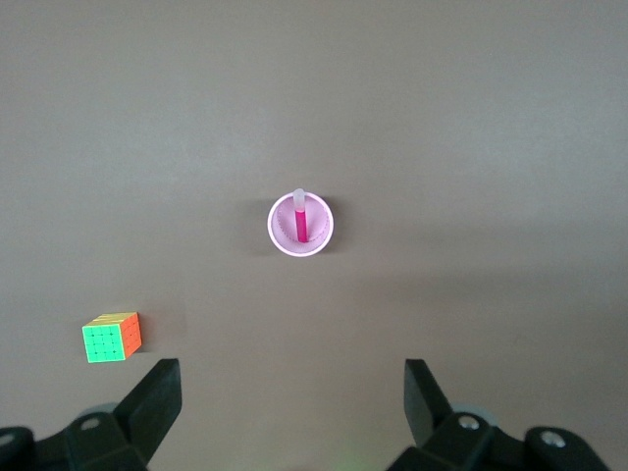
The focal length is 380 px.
Input: aim check on the pink marker, tolerance 4 centimeters
Return a boolean.
Output: False
Input: How far is the pink marker beyond where the jaws currently end, along the gripper axis?
Output: 34.6 centimeters
